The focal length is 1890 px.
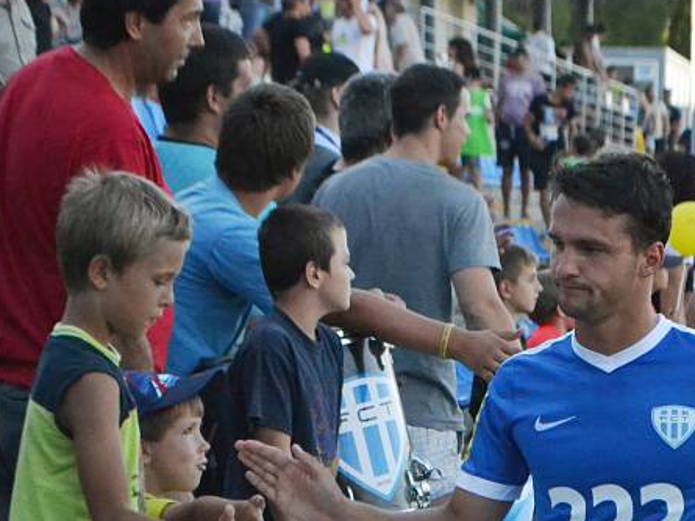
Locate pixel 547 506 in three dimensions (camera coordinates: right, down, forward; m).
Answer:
(0.43, 0.53, 4.03)

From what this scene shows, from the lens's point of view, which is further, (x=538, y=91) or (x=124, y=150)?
(x=538, y=91)

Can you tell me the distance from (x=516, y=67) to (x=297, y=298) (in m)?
17.1

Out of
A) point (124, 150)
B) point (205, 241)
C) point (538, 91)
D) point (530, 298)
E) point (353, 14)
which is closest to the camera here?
point (124, 150)

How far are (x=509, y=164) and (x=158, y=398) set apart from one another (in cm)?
1752

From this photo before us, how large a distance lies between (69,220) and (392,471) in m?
2.16

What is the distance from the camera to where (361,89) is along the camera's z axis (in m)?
7.26

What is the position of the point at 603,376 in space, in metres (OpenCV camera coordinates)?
(0.54, 0.24, 3.95)

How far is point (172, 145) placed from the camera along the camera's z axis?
5.97 meters

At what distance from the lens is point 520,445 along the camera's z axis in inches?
159

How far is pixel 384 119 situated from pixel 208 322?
177 centimetres

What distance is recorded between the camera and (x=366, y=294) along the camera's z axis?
18.8 ft

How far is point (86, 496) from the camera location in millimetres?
3987

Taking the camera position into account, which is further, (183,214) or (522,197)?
(522,197)

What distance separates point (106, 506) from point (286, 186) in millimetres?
2032

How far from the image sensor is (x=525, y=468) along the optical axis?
13.6 ft

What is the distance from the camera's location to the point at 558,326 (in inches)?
359

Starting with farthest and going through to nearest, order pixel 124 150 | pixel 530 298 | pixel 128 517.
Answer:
pixel 530 298 > pixel 124 150 > pixel 128 517

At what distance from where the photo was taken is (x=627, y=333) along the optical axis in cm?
398

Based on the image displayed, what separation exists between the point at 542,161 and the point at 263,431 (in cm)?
1773

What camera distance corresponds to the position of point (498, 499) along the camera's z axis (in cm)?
415

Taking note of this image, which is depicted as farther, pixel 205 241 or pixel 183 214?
pixel 205 241

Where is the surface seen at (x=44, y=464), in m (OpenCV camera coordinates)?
(-0.66, 0.44, 4.14)
